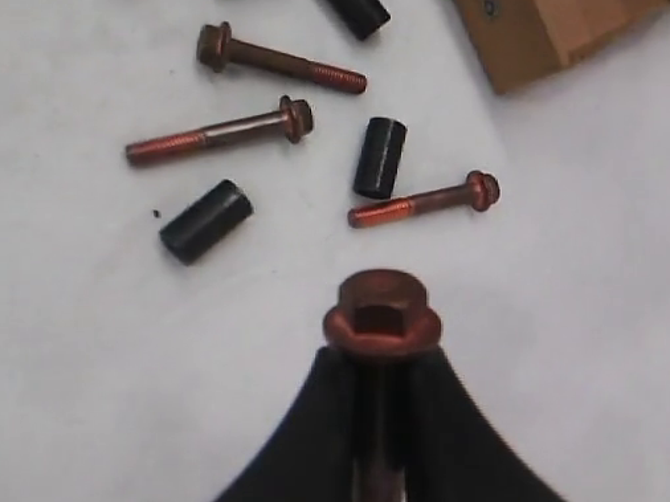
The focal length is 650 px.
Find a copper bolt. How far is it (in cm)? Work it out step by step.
Pixel: (291, 121)
Opposite edges: (144, 140), (311, 116)
Size in the image = √((311 - 144)² + (140 - 116)²) = 169 px
Physical size ≈ 6.7 cm
Depth = focal length × physical size / size in the image = 650 × 6.7 / 169 = 25.8 cm
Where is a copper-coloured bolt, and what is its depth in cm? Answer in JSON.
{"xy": [383, 321], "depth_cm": 10.1}
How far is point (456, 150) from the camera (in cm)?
32.3
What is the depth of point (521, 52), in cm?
29.7
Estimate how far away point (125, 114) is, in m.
0.256
